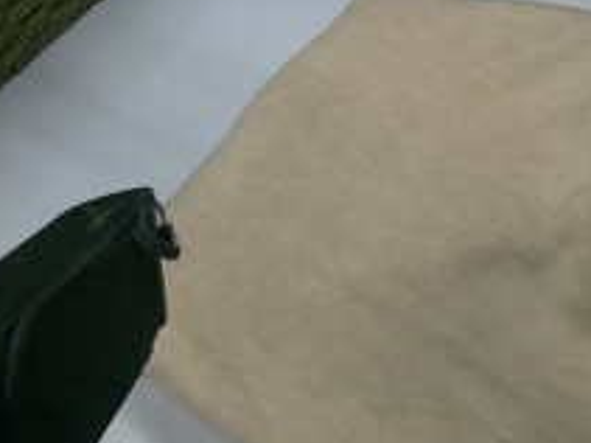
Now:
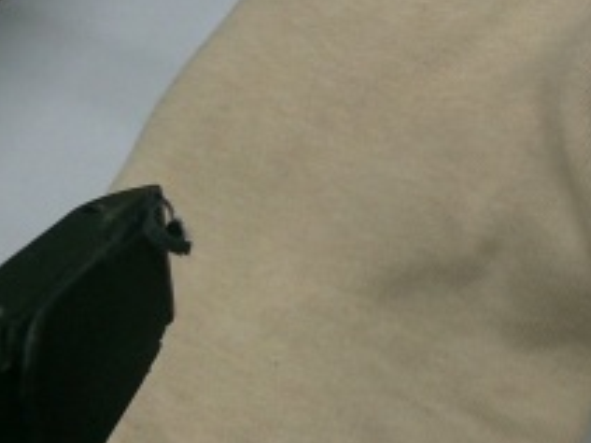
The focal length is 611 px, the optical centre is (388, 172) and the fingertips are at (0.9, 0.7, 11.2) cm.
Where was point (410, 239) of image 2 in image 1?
[492, 225]
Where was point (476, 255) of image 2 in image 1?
[552, 243]
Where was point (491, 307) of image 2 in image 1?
[562, 293]
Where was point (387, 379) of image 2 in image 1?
[461, 350]
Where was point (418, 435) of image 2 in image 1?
[487, 404]
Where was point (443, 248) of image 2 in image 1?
[522, 234]
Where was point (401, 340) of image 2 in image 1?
[477, 315]
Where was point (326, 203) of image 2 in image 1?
[413, 189]
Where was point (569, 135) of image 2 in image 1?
out of view
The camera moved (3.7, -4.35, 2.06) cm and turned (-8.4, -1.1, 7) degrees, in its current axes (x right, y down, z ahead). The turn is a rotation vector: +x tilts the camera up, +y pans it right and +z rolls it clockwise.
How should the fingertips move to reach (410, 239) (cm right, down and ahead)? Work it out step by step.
Same point in image 1: (492, 225)
Lens distortion: small
With the camera's turn undone = (492, 225) rotated by (8.4, 1.1, -7) degrees = (504, 122)
Disparity in y = 122 - 239 = -117 px
Pixels from centre = 122 - 172 = -50 px
Depth = (focal length × move down - pixels from centre × move ahead) / disparity = (611 × (-4.35) - (-50) × 2.06) / (-117) = (-2657.85 - (-103)) / (-117) = -2554.85 / (-117) = 21.8 cm
Right of the camera = (x - centre x) × depth / focal length = (410 - 388) × 21.8 / 611 = 0.8 cm
Down from the camera = (y - centre y) × depth / focal length = (239 - 172) × 21.8 / 611 = 2.4 cm
From the fingertips = (right, down, depth) - fingertips = (0.8, 2.4, 21.8) - (0.9, 0.7, 11.2) = (-0.1, 1.7, 10.6) cm
Is that point where the fingertips would close? no
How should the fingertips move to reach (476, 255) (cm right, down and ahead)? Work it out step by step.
Same point in image 1: (552, 243)
Lens distortion: small
With the camera's turn undone = (552, 243) rotated by (8.4, 1.1, -7) degrees = (566, 132)
Disparity in y = 132 - 255 = -123 px
Pixels from centre = 132 - 172 = -40 px
Depth = (focal length × move down - pixels from centre × move ahead) / disparity = (611 × (-4.35) - (-40) × 2.06) / (-123) = (-2657.85 - (-82.4)) / (-123) = -2575.45 / (-123) = 20.9 cm
Right of the camera = (x - centre x) × depth / focal length = (476 - 388) × 20.9 / 611 = 3.0 cm
Down from the camera = (y - centre y) × depth / focal length = (255 - 172) × 20.9 / 611 = 2.8 cm
From the fingertips = (right, down, depth) - fingertips = (3.0, 2.8, 20.9) - (0.9, 0.7, 11.2) = (2.1, 2.1, 9.7) cm
Is that point where the fingertips would close? no
